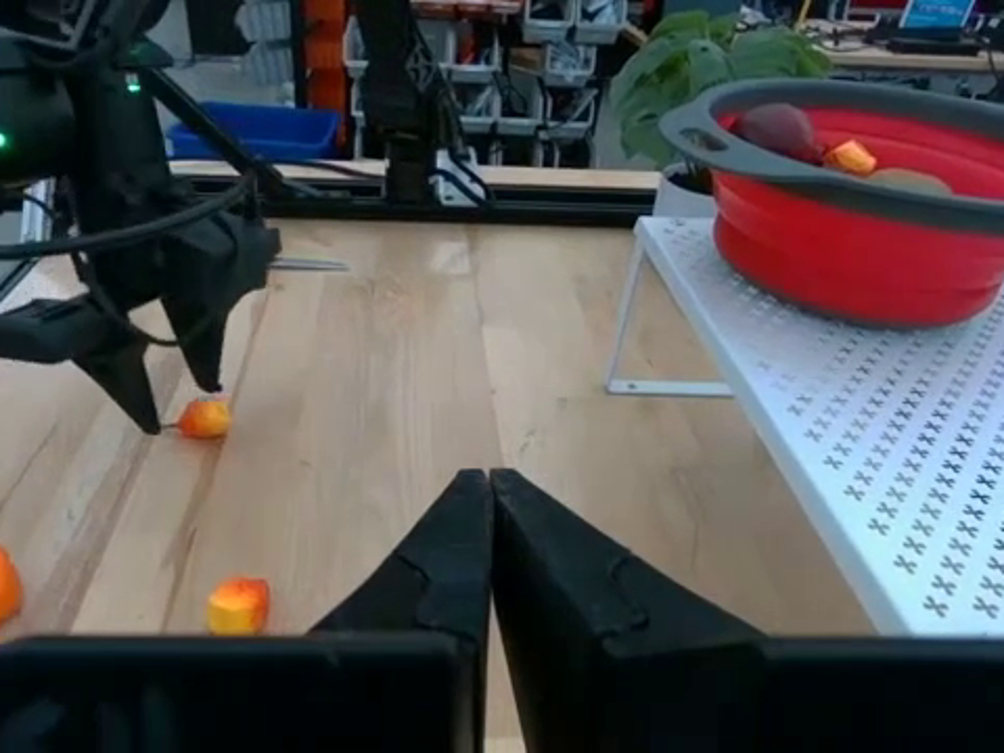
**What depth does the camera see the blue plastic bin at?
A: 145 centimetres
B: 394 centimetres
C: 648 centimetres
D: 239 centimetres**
D

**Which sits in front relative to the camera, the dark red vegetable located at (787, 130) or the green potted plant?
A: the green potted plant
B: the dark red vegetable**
B

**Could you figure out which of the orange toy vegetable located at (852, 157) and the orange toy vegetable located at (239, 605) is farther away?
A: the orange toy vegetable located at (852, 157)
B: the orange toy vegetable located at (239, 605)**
A

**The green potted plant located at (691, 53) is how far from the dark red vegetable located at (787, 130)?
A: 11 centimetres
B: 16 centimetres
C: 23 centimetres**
C

